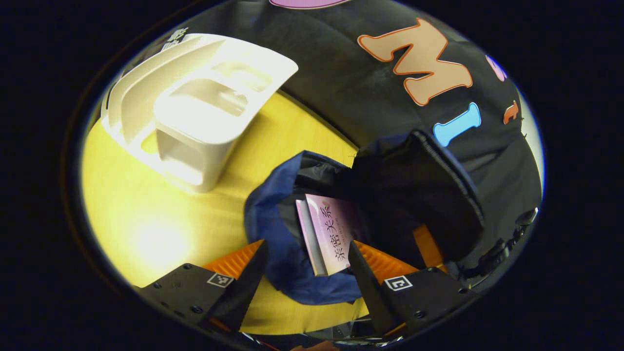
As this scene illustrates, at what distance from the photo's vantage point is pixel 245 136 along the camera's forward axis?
30.6 cm

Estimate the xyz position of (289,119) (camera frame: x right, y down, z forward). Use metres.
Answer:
(-0.068, -0.199, 0.430)

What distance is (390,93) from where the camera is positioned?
360 mm

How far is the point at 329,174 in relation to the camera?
1.013 feet

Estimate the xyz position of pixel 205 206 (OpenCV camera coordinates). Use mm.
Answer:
(-162, 49, 194)

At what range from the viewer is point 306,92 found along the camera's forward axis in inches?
17.00

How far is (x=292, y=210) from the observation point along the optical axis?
10.11 inches

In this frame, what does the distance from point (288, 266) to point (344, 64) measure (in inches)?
20.99

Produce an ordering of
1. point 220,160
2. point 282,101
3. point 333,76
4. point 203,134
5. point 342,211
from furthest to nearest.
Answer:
point 282,101
point 333,76
point 342,211
point 220,160
point 203,134

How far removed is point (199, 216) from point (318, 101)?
48.7 centimetres

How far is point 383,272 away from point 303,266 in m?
0.178

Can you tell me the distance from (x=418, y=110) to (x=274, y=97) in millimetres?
453

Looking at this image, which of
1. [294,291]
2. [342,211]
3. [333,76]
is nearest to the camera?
[294,291]

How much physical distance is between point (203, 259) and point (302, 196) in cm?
20.8

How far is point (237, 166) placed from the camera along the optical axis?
0.266 m

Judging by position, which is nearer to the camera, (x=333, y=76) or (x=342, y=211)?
(x=342, y=211)

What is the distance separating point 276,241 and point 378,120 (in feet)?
1.636

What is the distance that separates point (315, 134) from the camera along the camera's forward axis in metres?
0.491

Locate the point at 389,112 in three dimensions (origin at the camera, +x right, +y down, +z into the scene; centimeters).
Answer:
(24.5, -23.8, 41.4)

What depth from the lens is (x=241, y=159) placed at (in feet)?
0.911

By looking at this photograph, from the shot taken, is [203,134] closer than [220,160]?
Yes

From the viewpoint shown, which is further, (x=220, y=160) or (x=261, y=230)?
(x=261, y=230)

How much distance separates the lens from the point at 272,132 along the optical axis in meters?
0.367
